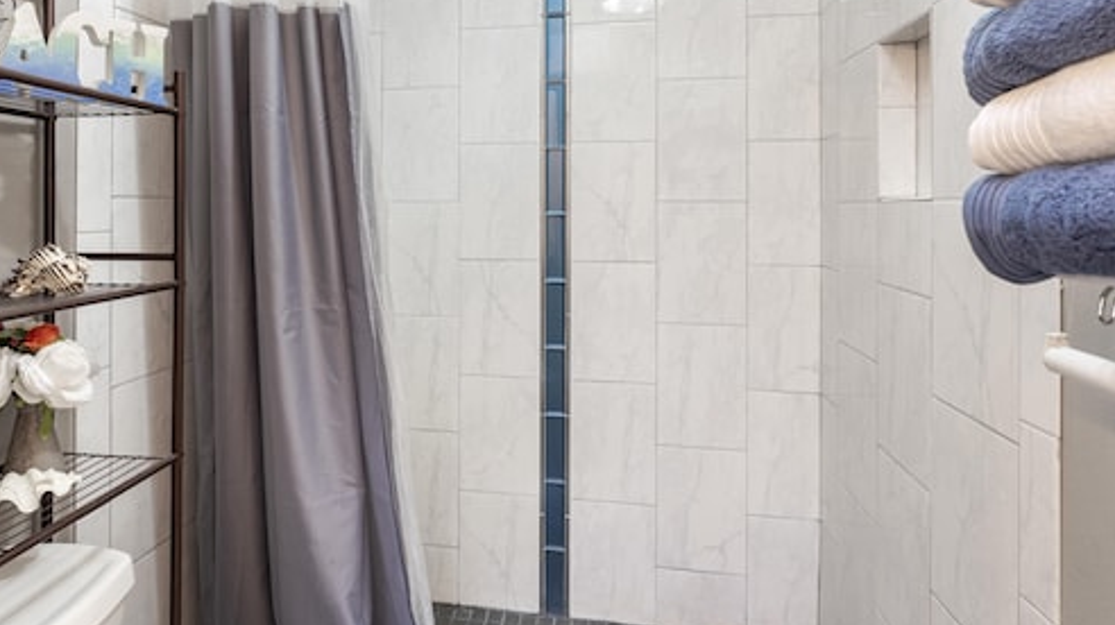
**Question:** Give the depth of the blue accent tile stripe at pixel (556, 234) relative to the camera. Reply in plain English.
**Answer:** Roughly 78.8 in from the viewpoint.

